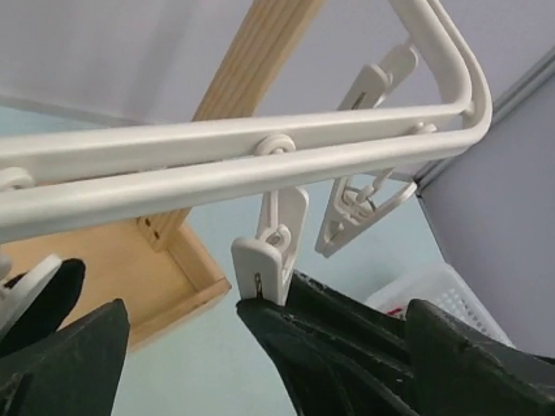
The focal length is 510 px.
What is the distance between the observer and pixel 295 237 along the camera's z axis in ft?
0.572

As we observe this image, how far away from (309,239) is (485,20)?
0.434 m

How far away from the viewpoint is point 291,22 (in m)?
0.421

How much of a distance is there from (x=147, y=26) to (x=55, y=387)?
25.35 inches

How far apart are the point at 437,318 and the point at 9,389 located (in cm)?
9.4

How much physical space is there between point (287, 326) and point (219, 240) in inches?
21.74

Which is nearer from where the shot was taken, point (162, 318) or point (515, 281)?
point (162, 318)

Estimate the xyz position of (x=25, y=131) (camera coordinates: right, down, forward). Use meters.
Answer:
(-0.329, -0.100, 0.668)

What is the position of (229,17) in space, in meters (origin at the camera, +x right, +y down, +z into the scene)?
(-0.063, -0.250, 0.693)

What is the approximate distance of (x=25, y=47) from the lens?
2.126ft

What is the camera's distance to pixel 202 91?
781 mm

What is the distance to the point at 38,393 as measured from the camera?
0.090 meters

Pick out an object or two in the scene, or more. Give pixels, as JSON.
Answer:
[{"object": "hanger", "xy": [176, 183]}]

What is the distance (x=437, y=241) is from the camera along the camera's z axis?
104.5 cm

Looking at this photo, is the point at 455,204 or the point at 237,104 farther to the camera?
the point at 455,204

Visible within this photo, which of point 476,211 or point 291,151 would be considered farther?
point 476,211

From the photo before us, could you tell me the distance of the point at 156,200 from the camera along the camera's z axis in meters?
0.119

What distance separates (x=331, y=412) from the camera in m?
0.185
